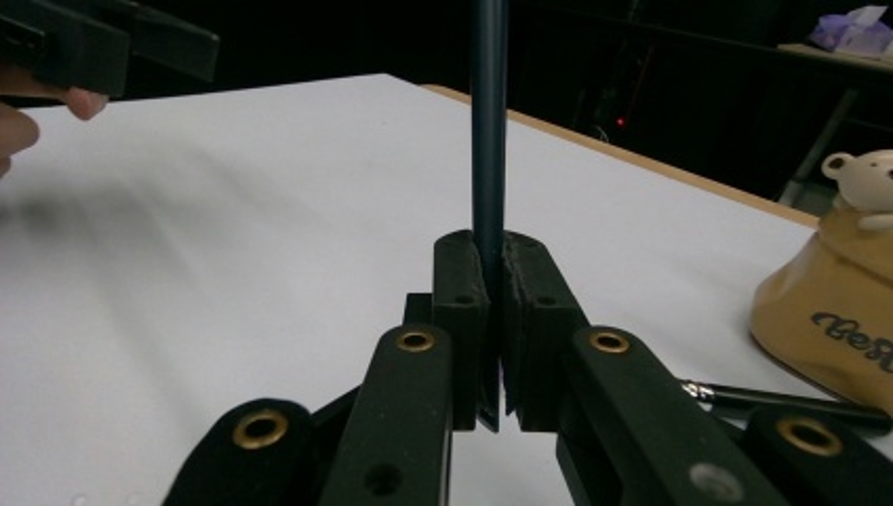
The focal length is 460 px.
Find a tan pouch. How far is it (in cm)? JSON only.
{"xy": [822, 302], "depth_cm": 19.2}
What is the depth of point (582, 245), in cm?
29.5
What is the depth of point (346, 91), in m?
0.529
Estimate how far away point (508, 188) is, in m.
0.356
